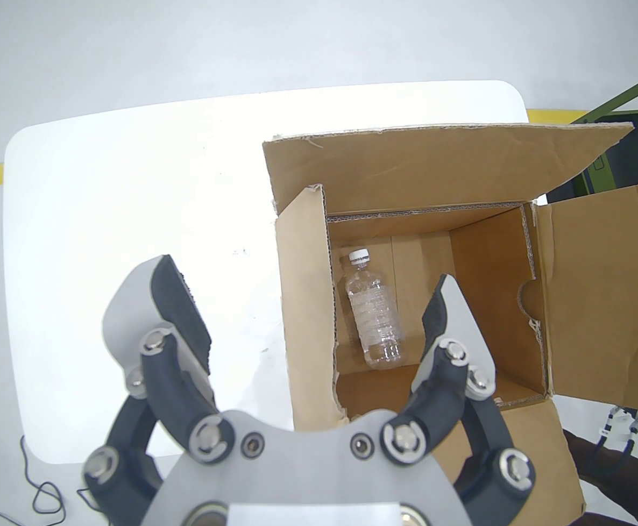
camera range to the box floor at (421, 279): 44.9cm
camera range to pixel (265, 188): 43.9cm
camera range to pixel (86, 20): 102.1cm
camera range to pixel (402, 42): 117.4cm
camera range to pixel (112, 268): 40.4cm
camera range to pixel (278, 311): 42.5cm
